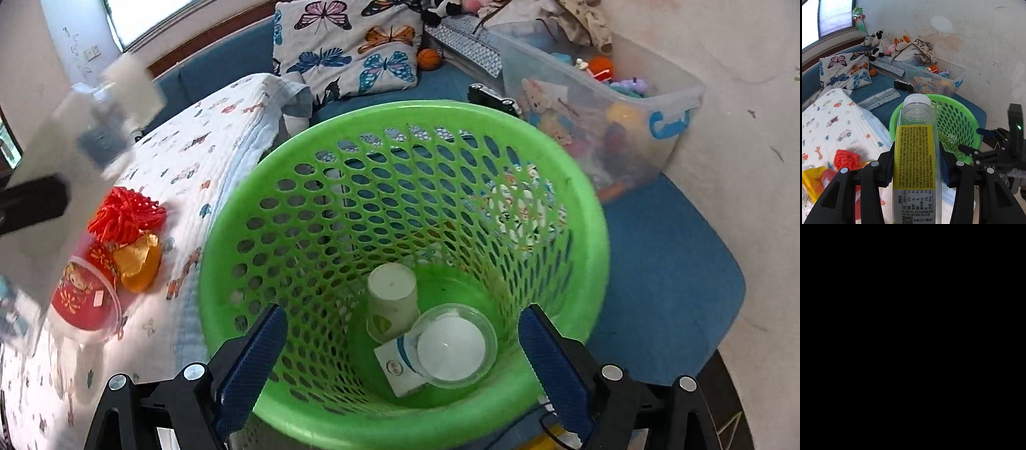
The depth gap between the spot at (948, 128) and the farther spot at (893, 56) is 48.9 cm.
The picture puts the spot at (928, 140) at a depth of 9.2 cm.
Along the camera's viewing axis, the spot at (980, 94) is 75.7 cm out.
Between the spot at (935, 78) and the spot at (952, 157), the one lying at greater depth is the spot at (935, 78).
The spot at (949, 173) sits 6.7 cm from the camera.
